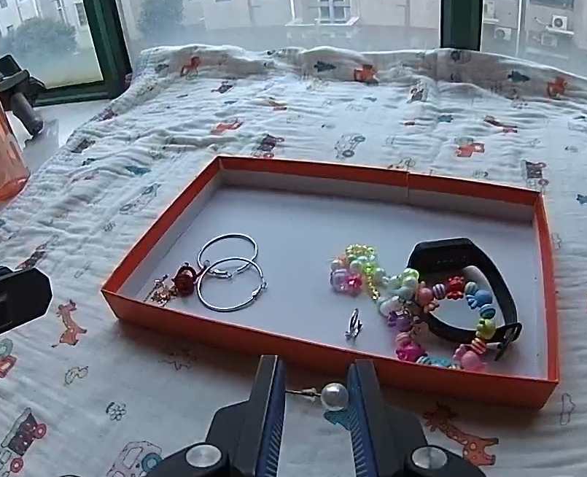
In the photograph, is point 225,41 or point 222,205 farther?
point 225,41

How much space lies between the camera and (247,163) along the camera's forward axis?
42.4 centimetres

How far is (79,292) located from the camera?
34.4 cm

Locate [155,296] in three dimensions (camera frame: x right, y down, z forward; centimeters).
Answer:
(-10.5, 4.3, 32.7)

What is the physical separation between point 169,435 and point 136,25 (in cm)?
73.3

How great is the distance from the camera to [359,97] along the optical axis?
0.57 meters

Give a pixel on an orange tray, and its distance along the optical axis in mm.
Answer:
[546,287], 268 mm

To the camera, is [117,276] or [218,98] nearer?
[117,276]

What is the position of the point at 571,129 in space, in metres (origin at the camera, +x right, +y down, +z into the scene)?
(0.338, -0.137, 0.462)

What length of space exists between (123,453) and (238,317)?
12.2 cm

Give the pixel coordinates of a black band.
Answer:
(445, 251)

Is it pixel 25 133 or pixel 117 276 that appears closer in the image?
pixel 117 276

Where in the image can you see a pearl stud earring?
(333, 394)

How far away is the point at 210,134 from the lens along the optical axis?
1.734 ft

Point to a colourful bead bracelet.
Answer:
[412,305]

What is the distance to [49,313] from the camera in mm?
328

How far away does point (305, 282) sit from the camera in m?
0.32

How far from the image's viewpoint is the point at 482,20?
0.54 m

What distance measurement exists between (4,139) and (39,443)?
44.6cm

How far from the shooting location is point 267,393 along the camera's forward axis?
0.331 feet

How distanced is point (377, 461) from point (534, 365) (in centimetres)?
21.4
